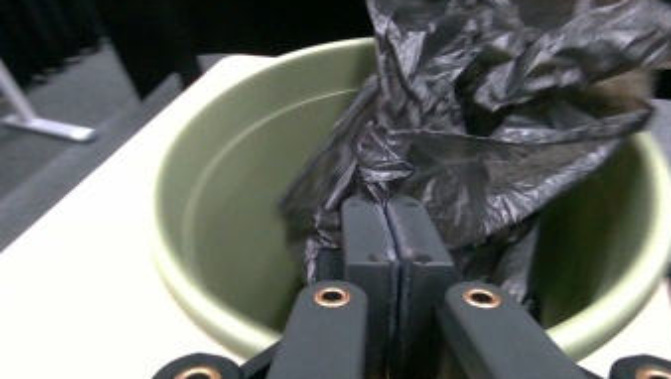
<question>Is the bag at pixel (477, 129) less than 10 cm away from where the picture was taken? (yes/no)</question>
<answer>No.</answer>
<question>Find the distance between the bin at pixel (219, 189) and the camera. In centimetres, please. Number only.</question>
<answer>24</answer>
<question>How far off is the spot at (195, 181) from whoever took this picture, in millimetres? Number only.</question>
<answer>221</answer>
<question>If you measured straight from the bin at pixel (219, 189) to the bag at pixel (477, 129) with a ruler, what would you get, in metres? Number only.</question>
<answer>0.14</answer>
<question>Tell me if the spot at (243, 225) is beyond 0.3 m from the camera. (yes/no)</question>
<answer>No.</answer>
